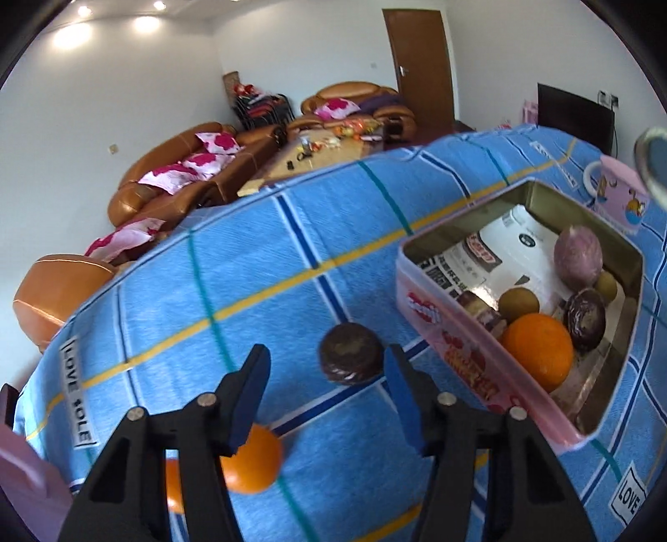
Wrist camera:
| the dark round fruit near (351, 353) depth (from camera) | 13.1 centimeters |
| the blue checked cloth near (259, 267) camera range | 17.0 centimeters |
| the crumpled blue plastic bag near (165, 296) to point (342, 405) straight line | not in view |
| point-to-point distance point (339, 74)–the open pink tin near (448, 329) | 414.6 centimeters |
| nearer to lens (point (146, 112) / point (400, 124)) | point (146, 112) |
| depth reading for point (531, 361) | 8.9 centimeters |
